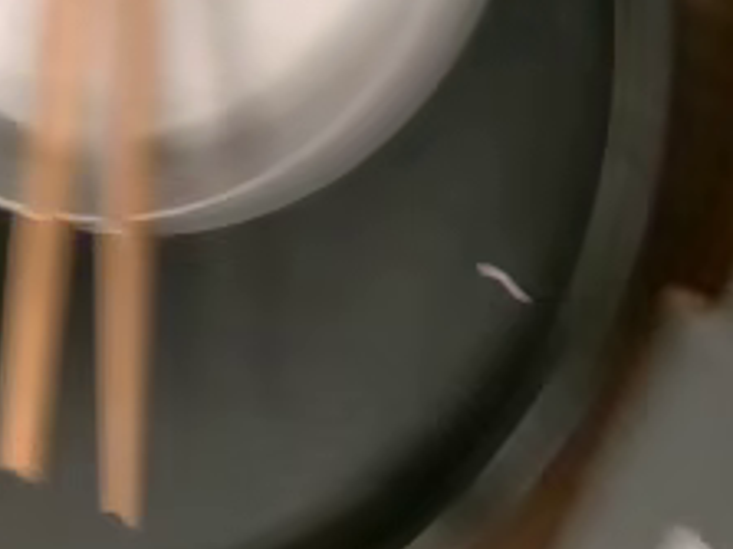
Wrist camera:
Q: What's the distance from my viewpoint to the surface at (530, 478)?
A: 30.6cm
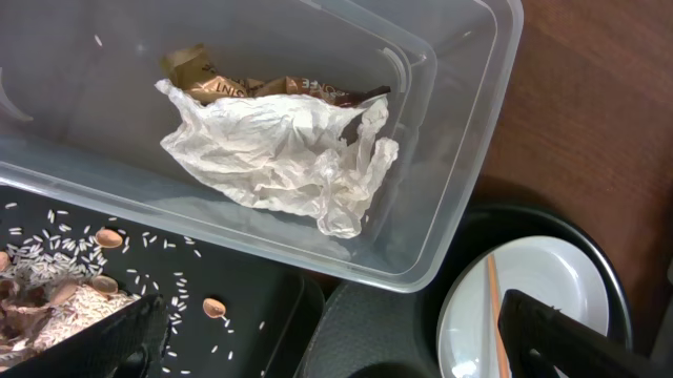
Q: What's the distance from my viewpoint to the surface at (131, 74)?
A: 24.5cm
